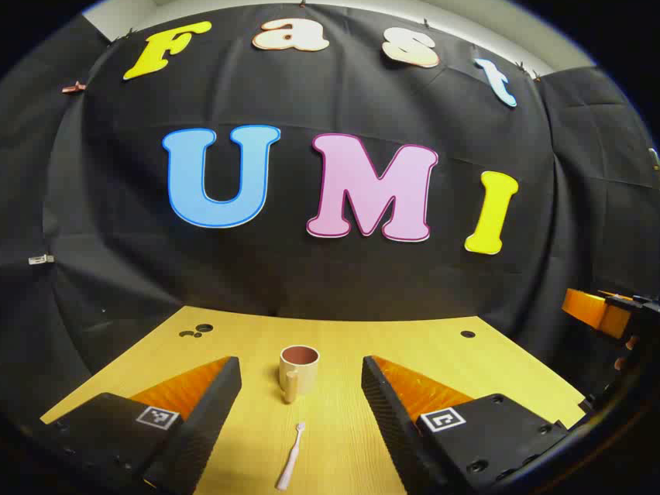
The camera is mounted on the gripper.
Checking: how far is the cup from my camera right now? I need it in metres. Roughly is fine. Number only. 0.40
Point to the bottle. no bottle visible
